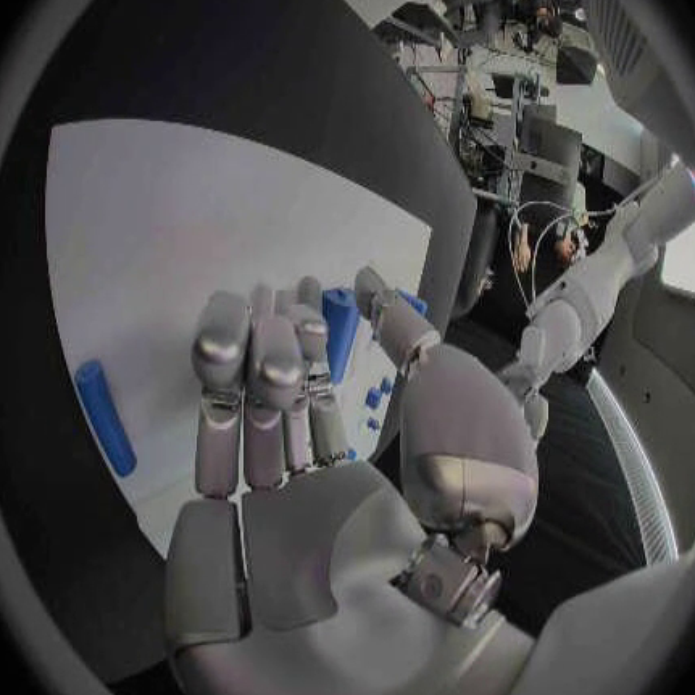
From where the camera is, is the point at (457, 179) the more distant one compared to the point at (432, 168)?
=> Yes.
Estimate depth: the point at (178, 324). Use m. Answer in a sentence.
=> The point at (178, 324) lies at roughly 0.091 m from the camera.
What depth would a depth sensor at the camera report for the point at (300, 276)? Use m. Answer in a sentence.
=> From where the picture was taken, the point at (300, 276) is about 0.144 m away.
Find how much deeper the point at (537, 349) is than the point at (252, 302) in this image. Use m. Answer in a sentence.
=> Measured from the camera, the point at (537, 349) sits behind the point at (252, 302) by 0.127 m.
